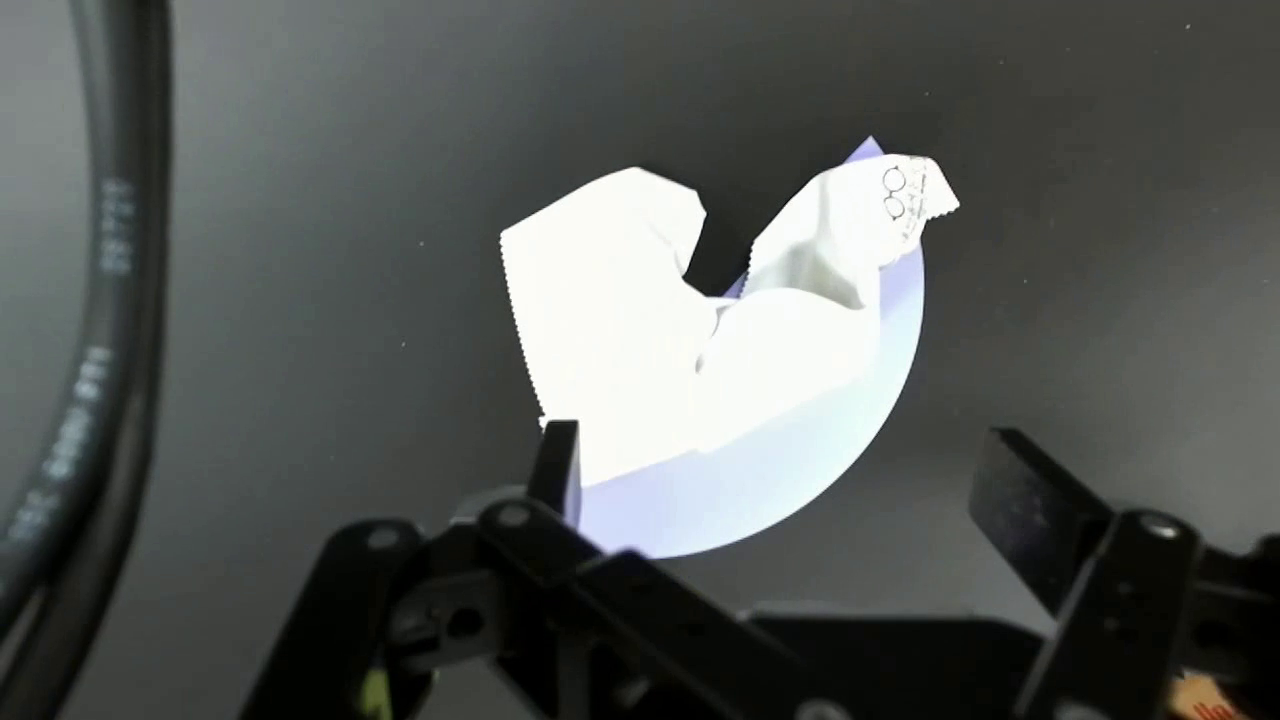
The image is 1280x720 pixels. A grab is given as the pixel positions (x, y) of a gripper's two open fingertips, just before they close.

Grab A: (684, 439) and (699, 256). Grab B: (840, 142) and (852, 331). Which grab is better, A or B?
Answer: A

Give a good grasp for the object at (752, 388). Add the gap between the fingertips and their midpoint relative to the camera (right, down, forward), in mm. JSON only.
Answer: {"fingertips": [[770, 243], [782, 417]], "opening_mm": 86, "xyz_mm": [59, -12, 327]}

